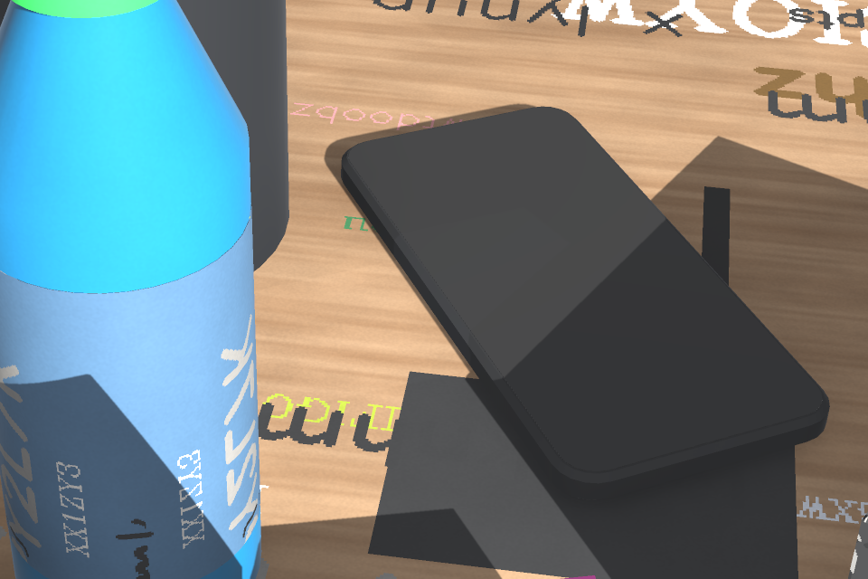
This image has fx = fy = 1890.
Input: Give me the direct distance from the spot at pixel <264, 445> to the phone seen at <580, 303>. Use cm. Leave out the unit.
Output: 8.8
Input: Work out how far the phone seen at <580, 303> is from the camera's viewpoint. Use cm. Leave out the unit.
Output: 46.6
Input: dist the spot at pixel <5, 90> to the spot at pixel <4, 228>, in cm? Leave out the unit.
Output: 2.4
